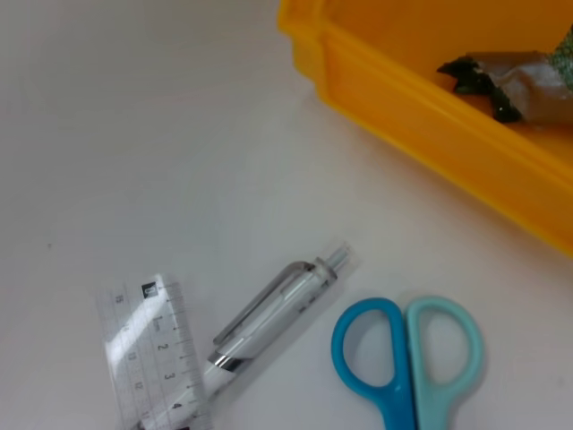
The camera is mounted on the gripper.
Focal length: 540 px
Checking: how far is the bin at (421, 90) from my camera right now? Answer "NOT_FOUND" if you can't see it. 158 millimeters
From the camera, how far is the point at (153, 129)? 222 millimeters
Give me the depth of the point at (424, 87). 158 millimeters
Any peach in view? no
